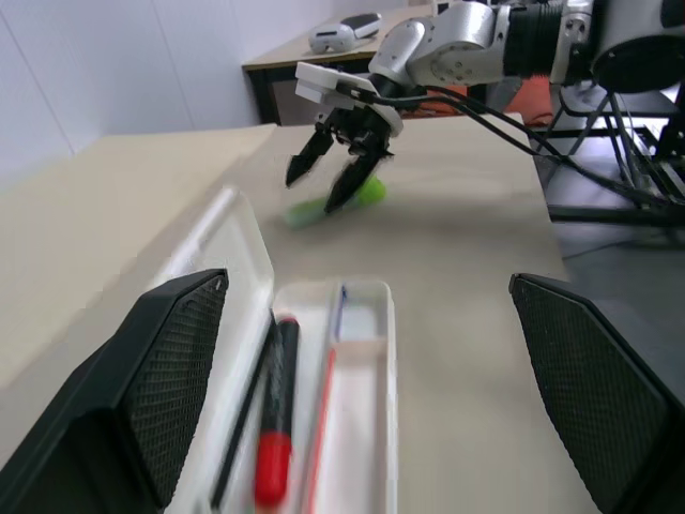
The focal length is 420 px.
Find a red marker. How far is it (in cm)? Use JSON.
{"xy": [274, 450], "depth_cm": 20.8}
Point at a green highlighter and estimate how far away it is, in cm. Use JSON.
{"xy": [303, 214], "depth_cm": 42.5}
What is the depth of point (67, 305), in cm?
36.9
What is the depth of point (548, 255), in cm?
33.4
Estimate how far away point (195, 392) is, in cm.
8.0
